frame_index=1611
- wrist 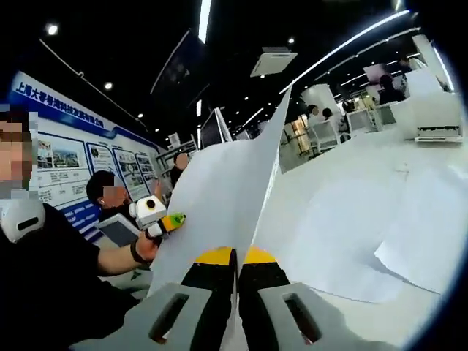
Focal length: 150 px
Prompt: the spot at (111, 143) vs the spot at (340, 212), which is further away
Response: spot at (111, 143)

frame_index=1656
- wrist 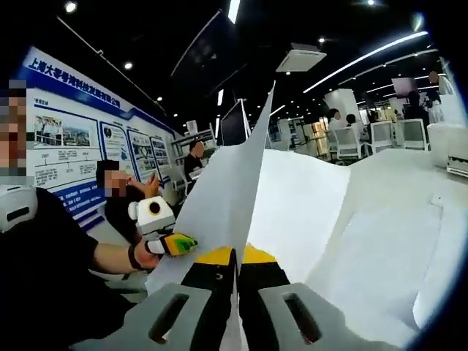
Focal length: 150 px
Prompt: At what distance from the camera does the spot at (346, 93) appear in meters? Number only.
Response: 4.374

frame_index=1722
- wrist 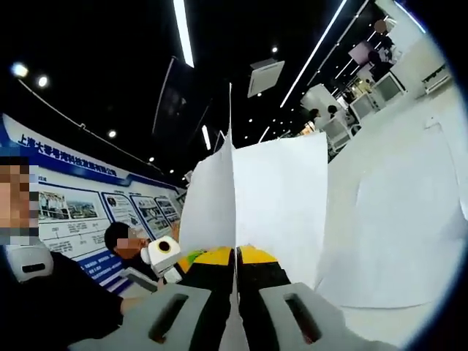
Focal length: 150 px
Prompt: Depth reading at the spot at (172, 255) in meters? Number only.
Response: 0.245

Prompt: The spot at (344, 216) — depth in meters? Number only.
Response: 0.189

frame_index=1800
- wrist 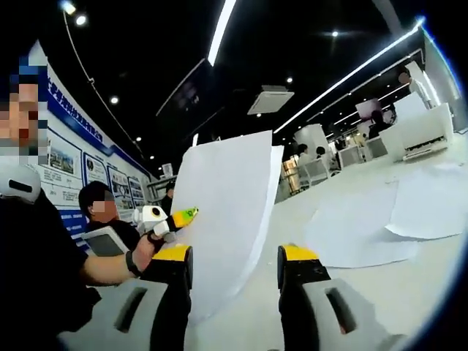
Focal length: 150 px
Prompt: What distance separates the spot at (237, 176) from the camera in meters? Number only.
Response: 0.239

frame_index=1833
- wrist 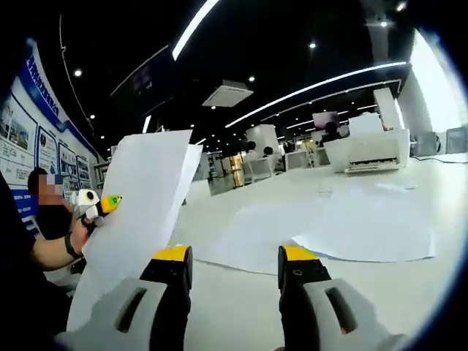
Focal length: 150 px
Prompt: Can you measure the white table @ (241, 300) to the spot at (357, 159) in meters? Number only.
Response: 0.691

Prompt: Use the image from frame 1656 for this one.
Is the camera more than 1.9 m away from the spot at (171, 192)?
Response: Yes.

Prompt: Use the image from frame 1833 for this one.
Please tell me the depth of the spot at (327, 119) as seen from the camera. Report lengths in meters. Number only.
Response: 2.575

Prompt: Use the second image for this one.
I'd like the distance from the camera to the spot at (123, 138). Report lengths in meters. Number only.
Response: 1.959

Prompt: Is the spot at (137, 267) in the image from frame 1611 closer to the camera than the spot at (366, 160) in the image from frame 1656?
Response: Yes.

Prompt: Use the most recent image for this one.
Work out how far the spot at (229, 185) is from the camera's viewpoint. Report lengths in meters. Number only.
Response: 5.253

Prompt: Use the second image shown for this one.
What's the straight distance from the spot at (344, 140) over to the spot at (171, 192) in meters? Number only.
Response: 3.972

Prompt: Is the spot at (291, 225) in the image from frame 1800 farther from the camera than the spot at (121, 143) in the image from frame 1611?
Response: No.

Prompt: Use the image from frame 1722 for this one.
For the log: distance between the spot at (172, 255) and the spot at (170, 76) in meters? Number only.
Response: 0.794

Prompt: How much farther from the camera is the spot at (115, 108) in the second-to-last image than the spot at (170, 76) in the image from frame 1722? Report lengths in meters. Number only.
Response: 1.452

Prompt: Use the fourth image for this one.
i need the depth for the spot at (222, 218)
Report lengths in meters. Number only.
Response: 0.222

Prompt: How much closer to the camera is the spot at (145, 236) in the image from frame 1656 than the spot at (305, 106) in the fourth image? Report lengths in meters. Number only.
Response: 3.806

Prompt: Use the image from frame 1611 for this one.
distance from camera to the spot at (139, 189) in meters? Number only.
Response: 2.741

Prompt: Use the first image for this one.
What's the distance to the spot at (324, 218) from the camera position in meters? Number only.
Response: 0.224

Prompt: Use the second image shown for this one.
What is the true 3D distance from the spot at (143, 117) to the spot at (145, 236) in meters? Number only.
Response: 3.569

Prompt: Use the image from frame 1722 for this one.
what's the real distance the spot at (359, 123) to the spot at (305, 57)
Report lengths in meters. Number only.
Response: 2.753

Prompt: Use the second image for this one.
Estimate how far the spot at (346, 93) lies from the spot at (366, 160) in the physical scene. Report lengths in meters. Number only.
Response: 6.489

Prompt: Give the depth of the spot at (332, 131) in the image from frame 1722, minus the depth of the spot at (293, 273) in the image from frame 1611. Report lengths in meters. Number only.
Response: 2.093

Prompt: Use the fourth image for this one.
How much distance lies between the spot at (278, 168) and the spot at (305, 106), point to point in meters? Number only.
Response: 4.882

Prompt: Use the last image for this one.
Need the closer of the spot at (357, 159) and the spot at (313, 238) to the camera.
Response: spot at (313, 238)

